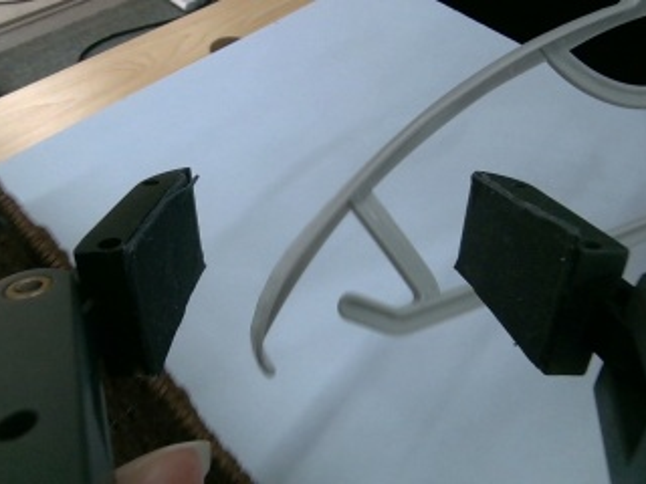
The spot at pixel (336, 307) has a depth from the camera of 0.304 m.
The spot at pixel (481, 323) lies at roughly 0.313 m from the camera.
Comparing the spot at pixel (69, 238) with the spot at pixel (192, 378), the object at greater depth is the spot at pixel (69, 238).
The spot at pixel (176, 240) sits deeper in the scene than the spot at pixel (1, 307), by 0.028 m.
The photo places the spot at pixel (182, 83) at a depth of 0.415 m.
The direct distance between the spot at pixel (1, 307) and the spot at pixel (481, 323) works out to 0.298 m.
